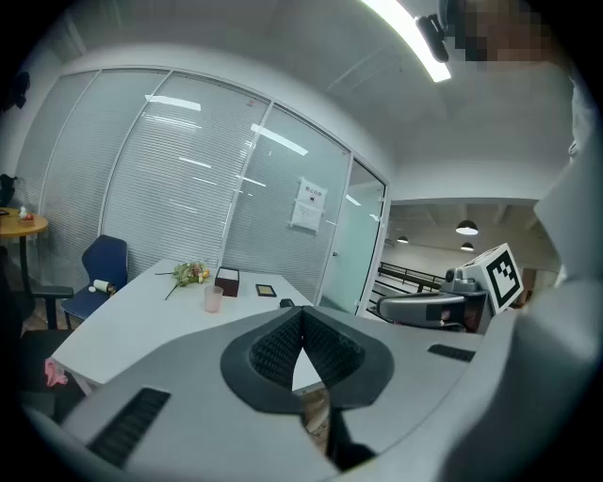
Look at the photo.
the spot at (357,147) distance from viewpoint: 1.70 m
closest between the spot at (212,184) and the spot at (320,245): The spot at (212,184)
which farther the spot at (291,205) or the spot at (370,235): The spot at (370,235)
distance camera to the spot at (312,202): 1.41 m
the spot at (278,144) range from camera: 1.16 m
measured distance the spot at (212,184) to the spot at (370,235): 2.24 m
